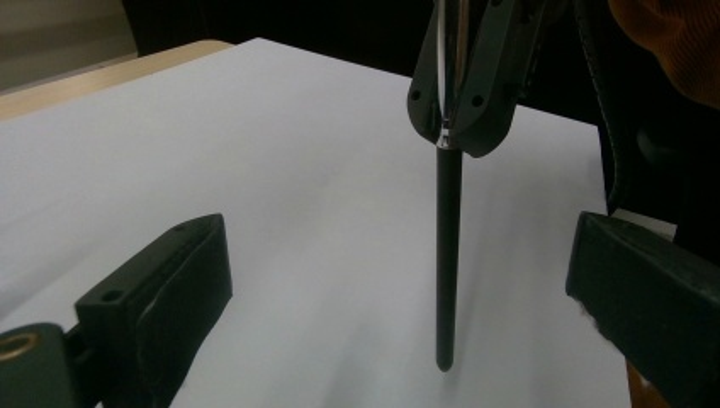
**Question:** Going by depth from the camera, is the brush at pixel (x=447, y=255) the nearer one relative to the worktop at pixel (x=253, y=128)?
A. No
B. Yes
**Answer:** B. Yes

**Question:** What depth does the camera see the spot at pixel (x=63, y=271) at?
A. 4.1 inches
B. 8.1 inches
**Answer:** B. 8.1 inches

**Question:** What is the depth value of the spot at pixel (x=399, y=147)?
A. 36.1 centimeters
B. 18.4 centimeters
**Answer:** A. 36.1 centimeters

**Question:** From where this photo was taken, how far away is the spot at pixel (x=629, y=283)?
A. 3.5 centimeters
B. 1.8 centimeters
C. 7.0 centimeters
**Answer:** C. 7.0 centimeters

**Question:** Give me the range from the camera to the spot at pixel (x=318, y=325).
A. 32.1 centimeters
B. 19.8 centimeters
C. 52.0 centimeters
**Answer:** B. 19.8 centimeters

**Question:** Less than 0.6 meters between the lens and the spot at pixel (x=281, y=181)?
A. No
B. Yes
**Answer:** B. Yes

